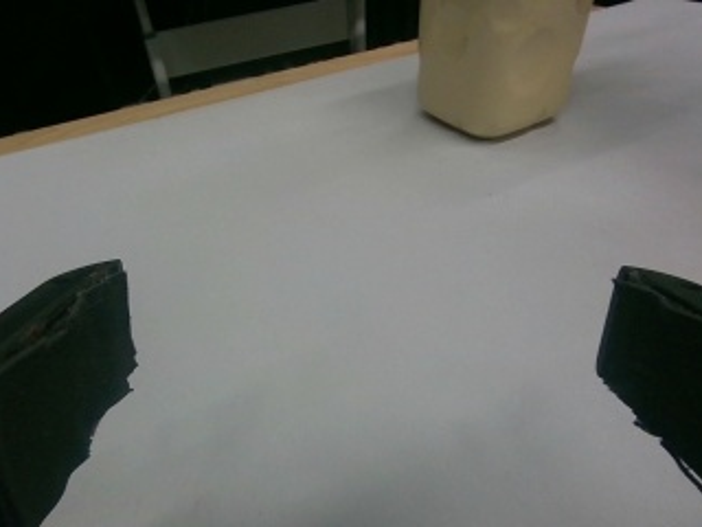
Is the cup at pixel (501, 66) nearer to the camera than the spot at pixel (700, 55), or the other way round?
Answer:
cup at pixel (501, 66)
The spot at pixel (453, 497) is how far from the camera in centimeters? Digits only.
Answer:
14.8
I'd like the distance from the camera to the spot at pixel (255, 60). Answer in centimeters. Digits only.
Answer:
169.6
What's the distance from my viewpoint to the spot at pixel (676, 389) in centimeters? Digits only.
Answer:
7.8
